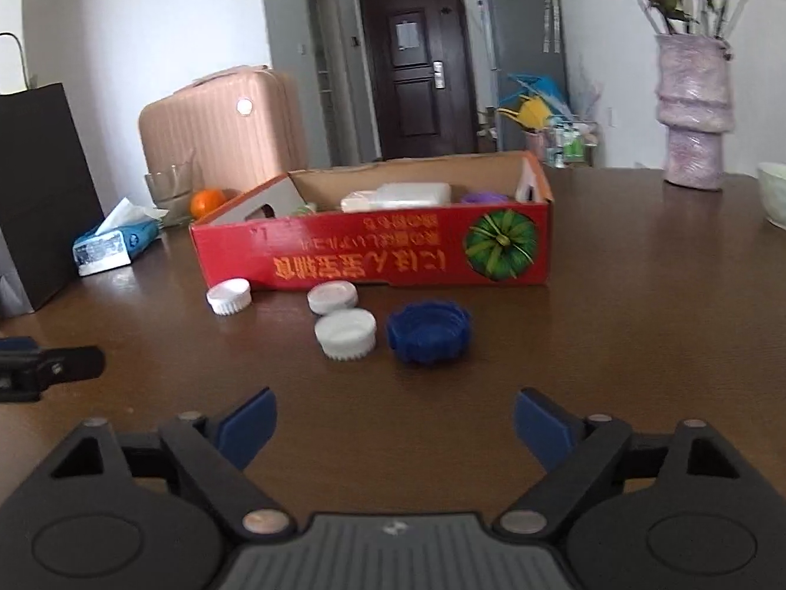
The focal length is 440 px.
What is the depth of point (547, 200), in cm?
31.2
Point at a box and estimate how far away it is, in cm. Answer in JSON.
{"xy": [253, 238], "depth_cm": 37.1}
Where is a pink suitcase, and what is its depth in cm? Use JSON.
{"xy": [236, 121], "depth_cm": 66.7}
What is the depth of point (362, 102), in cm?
448.4
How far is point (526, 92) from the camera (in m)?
2.588
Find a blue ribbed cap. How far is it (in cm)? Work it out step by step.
Position in the image: (430, 331)
Edges: (387, 333), (470, 333)
Apparent size = 470 - 387 = 83 px
Physical size: about 5.2 cm
Depth = focal length * physical size / apparent size = 440 * 5.2 / 83 = 27.6 cm
